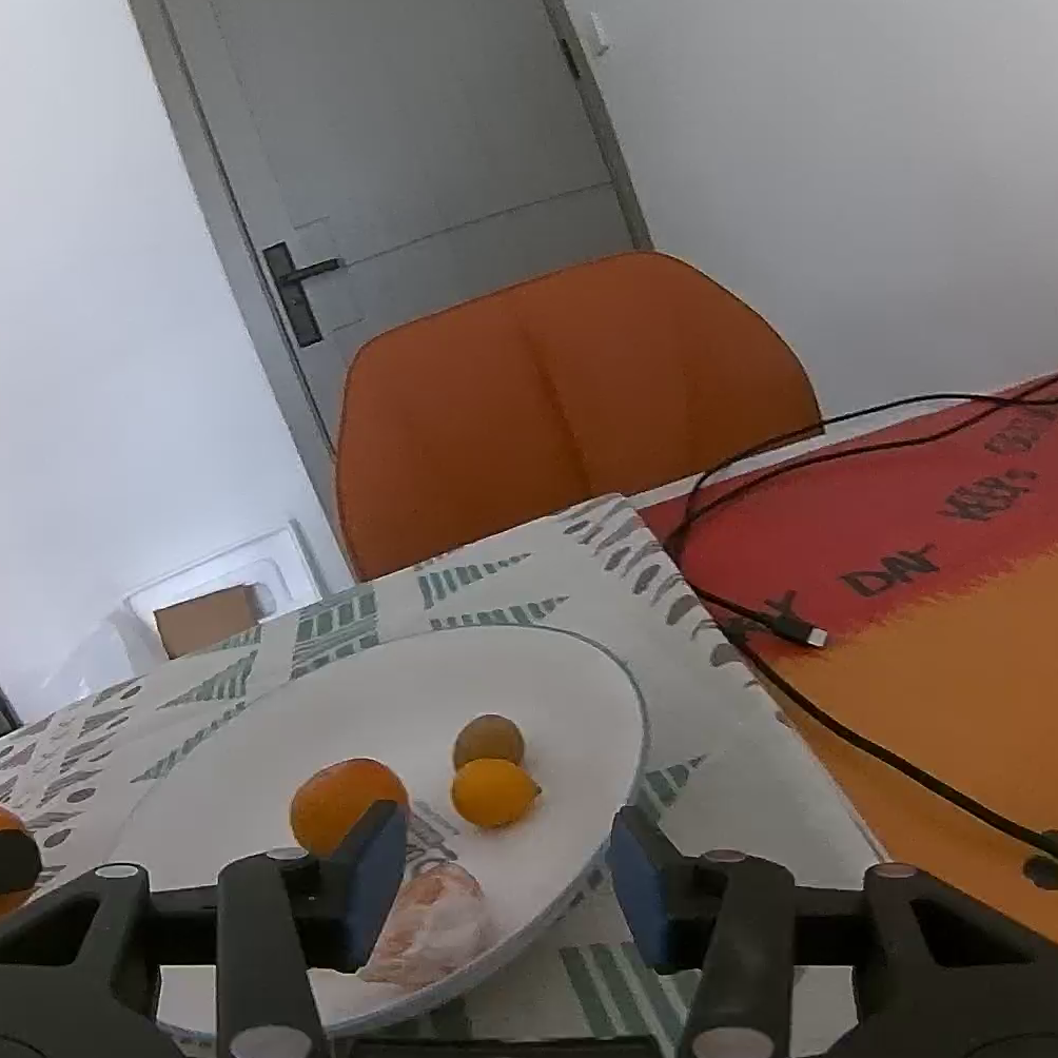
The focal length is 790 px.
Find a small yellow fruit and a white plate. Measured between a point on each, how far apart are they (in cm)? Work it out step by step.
Small yellow fruit: pixel (495, 794), depth ≈ 26.0 cm
White plate: pixel (396, 703), depth ≈ 33.1 cm
Gap across the image ≈ 4.9 cm
Depth gap = 33.1 - 26.0 = 7.1 cm
Total distance = √(gap across the image² + depth gap²) = √(4.9² + 7.1²) = 8.6 cm
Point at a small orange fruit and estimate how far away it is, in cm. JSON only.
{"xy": [337, 794], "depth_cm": 25.9}
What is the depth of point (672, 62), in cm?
106.7
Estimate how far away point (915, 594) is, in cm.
32.0
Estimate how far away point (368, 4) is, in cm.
127.8
